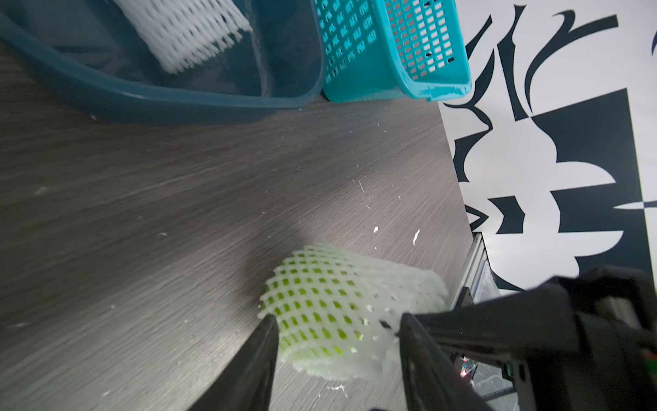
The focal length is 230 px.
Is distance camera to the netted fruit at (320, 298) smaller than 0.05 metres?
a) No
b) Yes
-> a
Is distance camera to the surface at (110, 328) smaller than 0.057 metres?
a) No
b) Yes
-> a
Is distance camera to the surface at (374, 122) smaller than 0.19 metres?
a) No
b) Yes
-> a
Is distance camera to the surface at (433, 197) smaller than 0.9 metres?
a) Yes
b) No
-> a
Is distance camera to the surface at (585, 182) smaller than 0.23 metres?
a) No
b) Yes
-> a
